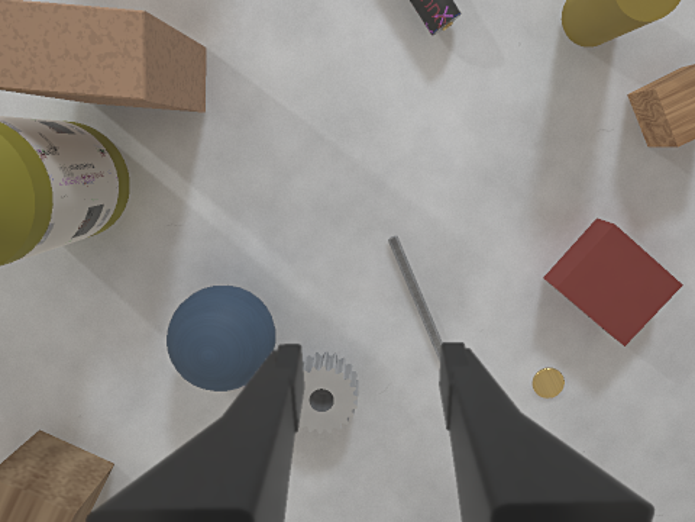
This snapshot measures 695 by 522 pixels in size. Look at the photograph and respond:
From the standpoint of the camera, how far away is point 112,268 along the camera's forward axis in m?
0.335

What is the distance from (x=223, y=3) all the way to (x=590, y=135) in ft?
0.693

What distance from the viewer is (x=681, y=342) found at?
0.332 metres

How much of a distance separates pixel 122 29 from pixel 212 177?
10.7cm

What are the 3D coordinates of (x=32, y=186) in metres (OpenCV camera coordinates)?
(-0.125, -0.030, 0.234)

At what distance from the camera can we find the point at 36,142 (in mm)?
249

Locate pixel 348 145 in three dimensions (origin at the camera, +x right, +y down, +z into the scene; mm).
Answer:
(1, -64, 316)

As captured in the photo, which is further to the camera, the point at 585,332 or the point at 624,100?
the point at 585,332

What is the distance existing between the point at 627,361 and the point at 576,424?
0.163 feet

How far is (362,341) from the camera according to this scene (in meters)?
0.339

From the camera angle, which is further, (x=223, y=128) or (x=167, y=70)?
(x=223, y=128)

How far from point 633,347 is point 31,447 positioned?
36.1 cm

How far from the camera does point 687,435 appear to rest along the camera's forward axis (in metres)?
0.344

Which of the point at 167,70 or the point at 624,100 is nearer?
the point at 167,70

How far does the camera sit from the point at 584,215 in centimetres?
31.9

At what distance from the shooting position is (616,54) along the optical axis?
0.301 meters

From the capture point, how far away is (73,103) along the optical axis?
0.318 m
